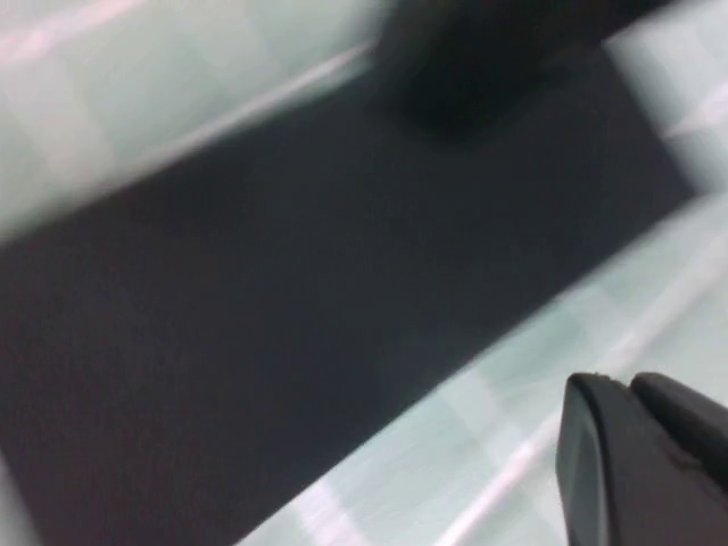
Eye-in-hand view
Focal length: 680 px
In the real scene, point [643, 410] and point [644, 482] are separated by 2.3cm, point to point.
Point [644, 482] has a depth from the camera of 7.6cm.
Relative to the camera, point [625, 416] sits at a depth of 9.4cm.
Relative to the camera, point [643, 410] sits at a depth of 9.6cm.
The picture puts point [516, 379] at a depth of 19.8cm.
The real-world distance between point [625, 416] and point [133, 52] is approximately 15.9cm.
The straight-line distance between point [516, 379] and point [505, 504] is 3.5cm.
